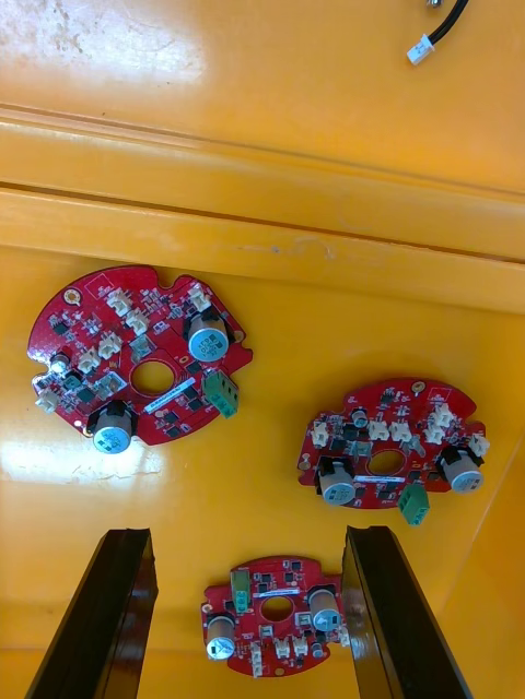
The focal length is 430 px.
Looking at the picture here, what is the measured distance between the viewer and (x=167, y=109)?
0.526ft

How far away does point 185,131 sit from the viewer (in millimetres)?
163

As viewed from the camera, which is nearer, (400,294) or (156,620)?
(400,294)

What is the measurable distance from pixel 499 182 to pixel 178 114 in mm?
134

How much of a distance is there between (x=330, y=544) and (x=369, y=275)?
19.1 centimetres

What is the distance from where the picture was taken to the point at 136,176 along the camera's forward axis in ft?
0.361

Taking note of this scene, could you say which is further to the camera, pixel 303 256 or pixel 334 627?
pixel 334 627

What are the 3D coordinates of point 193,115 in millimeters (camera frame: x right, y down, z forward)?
(-22, -85, 161)

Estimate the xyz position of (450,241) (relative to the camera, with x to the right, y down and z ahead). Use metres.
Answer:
(0.056, -0.028, 0.121)

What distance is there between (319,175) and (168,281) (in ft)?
0.278

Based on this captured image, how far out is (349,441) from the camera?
0.210m

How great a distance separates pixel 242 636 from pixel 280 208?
26.6 cm

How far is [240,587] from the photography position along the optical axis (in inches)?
9.82

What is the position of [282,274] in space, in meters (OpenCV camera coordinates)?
(0.009, -0.018, 0.122)

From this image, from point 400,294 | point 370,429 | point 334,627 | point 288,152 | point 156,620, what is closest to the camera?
point 400,294

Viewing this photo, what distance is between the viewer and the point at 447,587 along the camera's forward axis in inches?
10.75

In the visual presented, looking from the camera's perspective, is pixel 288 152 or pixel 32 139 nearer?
pixel 32 139

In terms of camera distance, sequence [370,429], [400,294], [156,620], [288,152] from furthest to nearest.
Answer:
[156,620]
[370,429]
[288,152]
[400,294]

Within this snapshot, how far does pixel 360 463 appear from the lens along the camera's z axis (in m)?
0.221

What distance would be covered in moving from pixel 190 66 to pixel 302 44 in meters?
0.041

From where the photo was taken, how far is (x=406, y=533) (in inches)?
9.99

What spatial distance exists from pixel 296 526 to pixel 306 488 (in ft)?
0.094

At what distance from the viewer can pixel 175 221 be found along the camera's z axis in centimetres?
11.5
